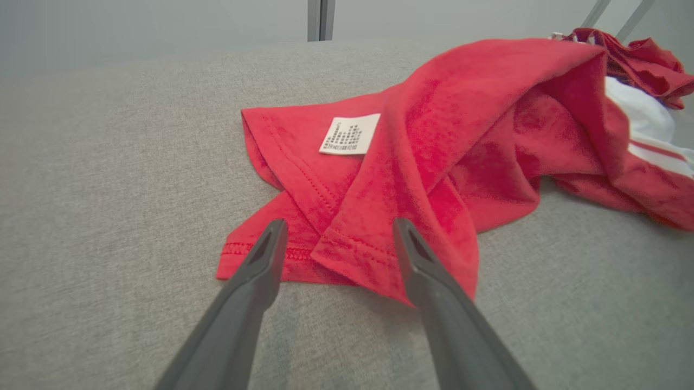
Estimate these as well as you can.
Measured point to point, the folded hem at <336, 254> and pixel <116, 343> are 10.5cm apart.
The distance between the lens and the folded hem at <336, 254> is 12.3cm.
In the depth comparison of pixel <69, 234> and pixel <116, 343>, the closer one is pixel <116, 343>.
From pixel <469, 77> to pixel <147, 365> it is 20.7cm.
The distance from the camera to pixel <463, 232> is 13.0cm.
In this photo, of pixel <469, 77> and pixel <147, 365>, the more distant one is pixel <469, 77>.
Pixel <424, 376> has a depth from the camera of 12.4cm.
